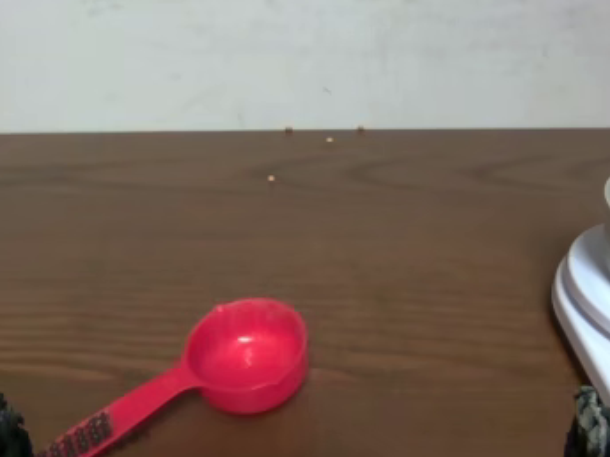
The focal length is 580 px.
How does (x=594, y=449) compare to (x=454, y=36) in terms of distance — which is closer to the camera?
(x=594, y=449)

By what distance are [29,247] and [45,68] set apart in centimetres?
23.2

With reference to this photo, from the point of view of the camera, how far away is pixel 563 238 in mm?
438

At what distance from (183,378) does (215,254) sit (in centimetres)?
14.6

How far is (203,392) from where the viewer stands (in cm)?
28.8

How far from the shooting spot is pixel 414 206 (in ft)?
1.569

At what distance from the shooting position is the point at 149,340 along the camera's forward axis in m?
0.346

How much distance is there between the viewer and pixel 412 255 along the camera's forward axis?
41.9 centimetres

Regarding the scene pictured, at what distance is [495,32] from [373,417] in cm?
41.6

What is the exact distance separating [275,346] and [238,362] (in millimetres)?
23

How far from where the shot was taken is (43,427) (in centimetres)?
29.2

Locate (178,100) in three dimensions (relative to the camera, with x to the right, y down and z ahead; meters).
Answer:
(-0.130, -0.132, 0.592)

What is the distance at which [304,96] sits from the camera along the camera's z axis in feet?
1.936

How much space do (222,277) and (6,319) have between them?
0.460 feet

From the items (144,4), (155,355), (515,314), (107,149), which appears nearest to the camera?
(155,355)

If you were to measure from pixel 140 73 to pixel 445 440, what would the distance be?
45.7cm

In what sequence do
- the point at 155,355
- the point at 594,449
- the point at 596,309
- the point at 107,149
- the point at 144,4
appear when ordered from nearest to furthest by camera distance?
1. the point at 594,449
2. the point at 596,309
3. the point at 155,355
4. the point at 144,4
5. the point at 107,149

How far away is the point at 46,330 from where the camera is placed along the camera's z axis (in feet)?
1.162

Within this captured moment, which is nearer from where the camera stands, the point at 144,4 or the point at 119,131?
the point at 144,4

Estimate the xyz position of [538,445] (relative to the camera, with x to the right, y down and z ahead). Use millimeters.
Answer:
(114, 107, 282)

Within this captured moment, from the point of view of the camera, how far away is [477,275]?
1.311ft

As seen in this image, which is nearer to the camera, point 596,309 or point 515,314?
point 596,309

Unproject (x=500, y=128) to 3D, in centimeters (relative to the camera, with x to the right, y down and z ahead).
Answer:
(20.7, -10.6, 61.0)
